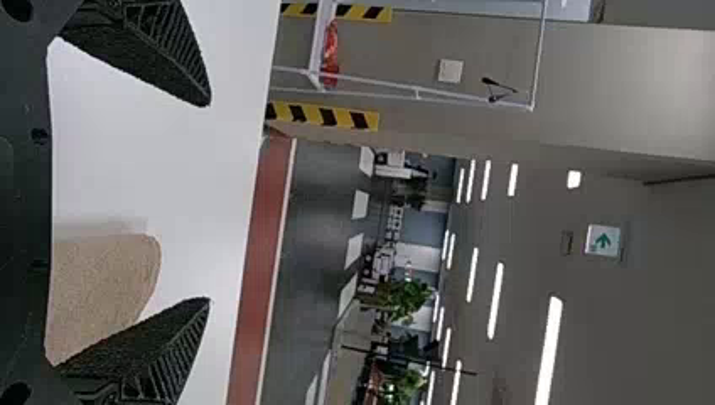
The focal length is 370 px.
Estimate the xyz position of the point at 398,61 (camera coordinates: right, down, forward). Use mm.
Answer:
(236, -800, 2090)

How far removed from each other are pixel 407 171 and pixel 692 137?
23.598 feet

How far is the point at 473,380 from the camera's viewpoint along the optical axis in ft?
22.29

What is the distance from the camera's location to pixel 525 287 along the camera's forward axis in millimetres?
4873

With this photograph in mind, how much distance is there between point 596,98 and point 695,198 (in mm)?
914

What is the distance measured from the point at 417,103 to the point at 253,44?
1654mm

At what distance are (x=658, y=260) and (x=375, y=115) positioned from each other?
2070 mm

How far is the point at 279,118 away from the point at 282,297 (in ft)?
6.35

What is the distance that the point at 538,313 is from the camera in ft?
13.96

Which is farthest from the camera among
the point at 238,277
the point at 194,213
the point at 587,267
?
the point at 587,267

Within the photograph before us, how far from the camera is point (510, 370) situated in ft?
16.20

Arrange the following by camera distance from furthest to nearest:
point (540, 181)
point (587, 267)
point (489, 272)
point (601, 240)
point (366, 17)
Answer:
1. point (489, 272)
2. point (540, 181)
3. point (587, 267)
4. point (601, 240)
5. point (366, 17)

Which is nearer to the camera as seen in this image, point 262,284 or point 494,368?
point 262,284

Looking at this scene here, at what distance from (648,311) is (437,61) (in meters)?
2.13

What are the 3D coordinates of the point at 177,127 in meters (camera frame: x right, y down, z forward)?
(-0.195, -0.080, 0.394)

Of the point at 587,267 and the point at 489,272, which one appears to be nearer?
the point at 587,267

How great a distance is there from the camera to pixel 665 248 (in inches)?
90.91

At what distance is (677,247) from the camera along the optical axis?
2203mm

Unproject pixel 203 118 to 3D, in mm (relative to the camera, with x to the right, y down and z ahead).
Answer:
(-184, -98, 434)

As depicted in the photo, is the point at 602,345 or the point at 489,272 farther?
the point at 489,272

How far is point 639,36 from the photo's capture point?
1895mm

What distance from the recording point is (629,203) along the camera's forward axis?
2761 mm

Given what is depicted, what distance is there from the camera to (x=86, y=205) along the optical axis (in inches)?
11.84
